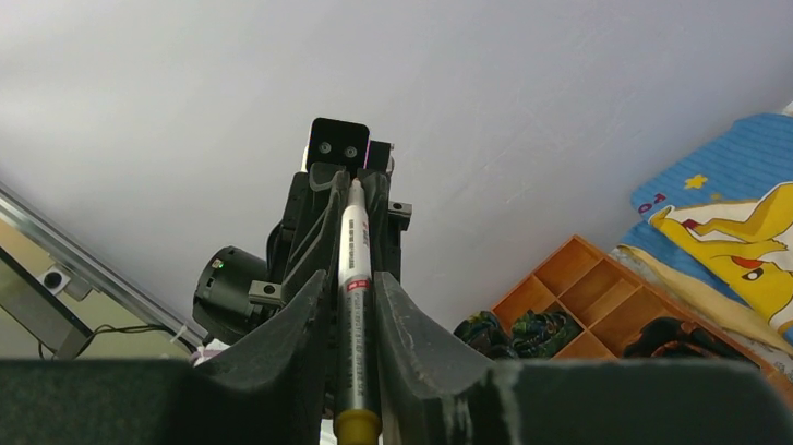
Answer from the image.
(1) I need to know whether the marker at <359, 387> is less than 10 cm from the hand's fingertips. (yes/no)
Solution: yes
(2) how far sideways is the small yellow cap at <356, 422> from the tool tip
Solution: 0.1 cm to the right
